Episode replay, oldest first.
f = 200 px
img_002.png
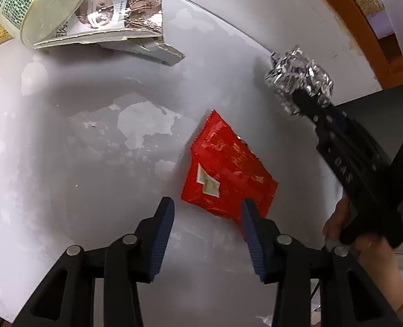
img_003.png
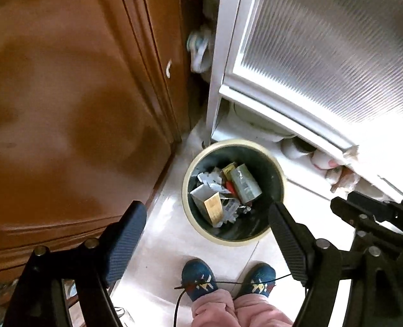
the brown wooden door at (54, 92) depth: 0.096 metres
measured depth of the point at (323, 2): 0.089 metres
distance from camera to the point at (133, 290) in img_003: 0.585 metres
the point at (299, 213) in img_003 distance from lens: 0.643 metres
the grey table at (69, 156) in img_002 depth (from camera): 0.115 metres
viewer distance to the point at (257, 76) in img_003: 0.221 metres
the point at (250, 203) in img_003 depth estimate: 0.567 metres
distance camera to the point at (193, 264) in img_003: 0.592 metres
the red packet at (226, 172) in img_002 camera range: 0.150 metres
